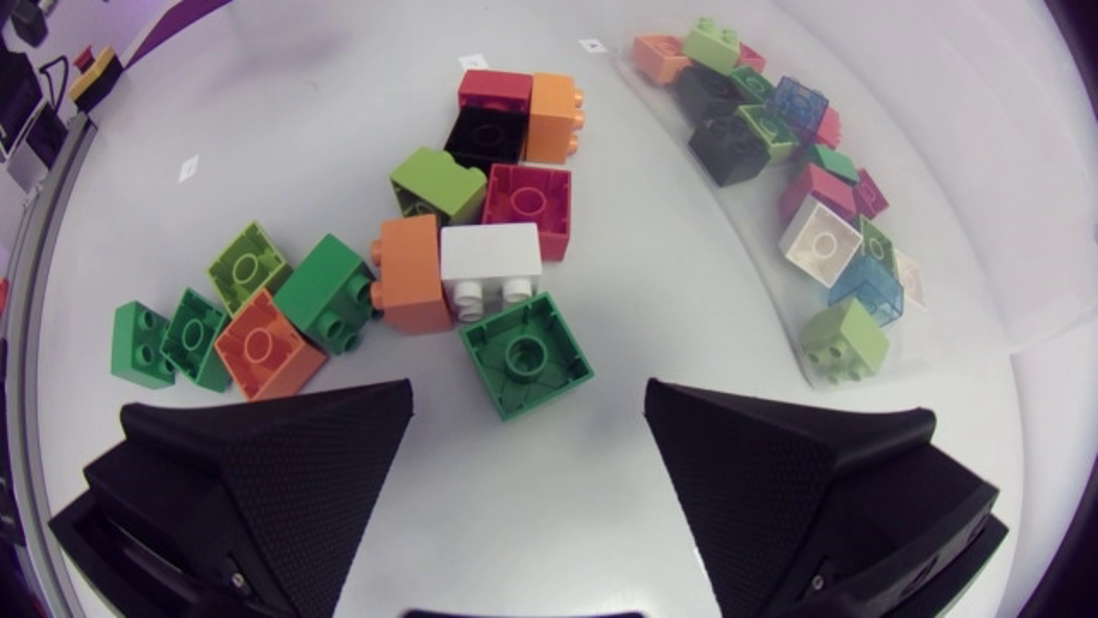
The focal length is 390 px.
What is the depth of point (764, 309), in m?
0.158
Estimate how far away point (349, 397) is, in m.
0.073
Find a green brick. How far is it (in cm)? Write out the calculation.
Position in the image: (520, 344)
Edge pixels: (505, 311), (548, 398)
Span in the image = √((548 - 505)² + (398 - 311)²) = 97 px
True span ≈ 3.2 cm
Depth = focal length · true span / span in the image = 390 · 3.2 / 97 = 12.9 cm
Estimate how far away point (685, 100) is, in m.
0.170
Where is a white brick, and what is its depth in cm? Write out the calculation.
Position in the image: (489, 251)
Edge pixels: (441, 274), (541, 269)
Span in the image = √((541 - 441)² + (274 - 269)²) = 100 px
True span ≈ 3.1 cm
Depth = focal length · true span / span in the image = 390 · 3.1 / 100 = 12.1 cm
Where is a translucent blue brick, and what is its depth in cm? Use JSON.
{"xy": [798, 103], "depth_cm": 10.4}
